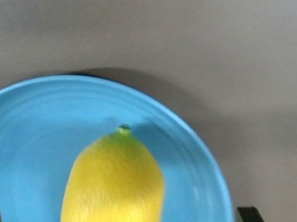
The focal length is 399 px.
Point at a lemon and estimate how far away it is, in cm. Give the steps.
Location: (112, 205)
Endpoints: (64, 195), (162, 209)
Size in pixels = sqrt((162 - 64)^2 + (209 - 195)^2) = 99 px
Real size ≈ 5.5 cm
Depth = focal length * real size / size in pixels = 399 * 5.5 / 99 = 22.2 cm
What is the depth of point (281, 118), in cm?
25.3
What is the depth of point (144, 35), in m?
0.25
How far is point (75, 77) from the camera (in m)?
0.24
